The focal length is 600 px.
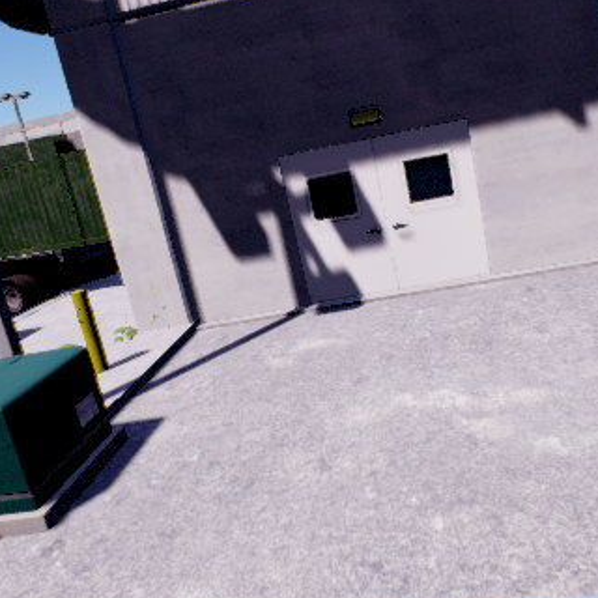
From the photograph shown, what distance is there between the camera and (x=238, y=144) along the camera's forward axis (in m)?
9.45

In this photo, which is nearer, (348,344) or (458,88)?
(348,344)

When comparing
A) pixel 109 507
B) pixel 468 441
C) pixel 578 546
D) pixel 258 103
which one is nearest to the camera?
pixel 578 546

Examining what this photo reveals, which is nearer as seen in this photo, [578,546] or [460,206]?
[578,546]

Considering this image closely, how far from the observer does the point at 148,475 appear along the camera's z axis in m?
5.85

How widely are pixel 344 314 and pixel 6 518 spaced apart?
528 centimetres

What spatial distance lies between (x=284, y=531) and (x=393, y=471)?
996mm

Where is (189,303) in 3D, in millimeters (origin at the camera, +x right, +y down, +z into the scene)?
(-1814, 45, 10292)

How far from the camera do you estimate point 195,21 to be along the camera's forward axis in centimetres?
900

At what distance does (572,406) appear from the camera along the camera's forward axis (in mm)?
5191

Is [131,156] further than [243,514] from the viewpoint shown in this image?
Yes

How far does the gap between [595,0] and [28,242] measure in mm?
13394

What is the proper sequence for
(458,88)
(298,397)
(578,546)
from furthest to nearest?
(458,88) → (298,397) → (578,546)

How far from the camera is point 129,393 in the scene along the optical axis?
7.91 meters

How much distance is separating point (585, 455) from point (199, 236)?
278 inches

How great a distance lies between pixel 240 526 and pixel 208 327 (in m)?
5.73

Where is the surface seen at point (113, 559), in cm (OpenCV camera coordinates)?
(-137, 193, 473)

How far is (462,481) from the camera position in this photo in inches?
180

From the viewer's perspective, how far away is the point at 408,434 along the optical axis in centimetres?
542

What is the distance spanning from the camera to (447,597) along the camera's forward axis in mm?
3567

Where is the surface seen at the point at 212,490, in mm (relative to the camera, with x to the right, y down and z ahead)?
(-726, 1624, 5324)

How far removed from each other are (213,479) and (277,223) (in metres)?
5.10

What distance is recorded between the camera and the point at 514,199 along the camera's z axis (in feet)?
29.4
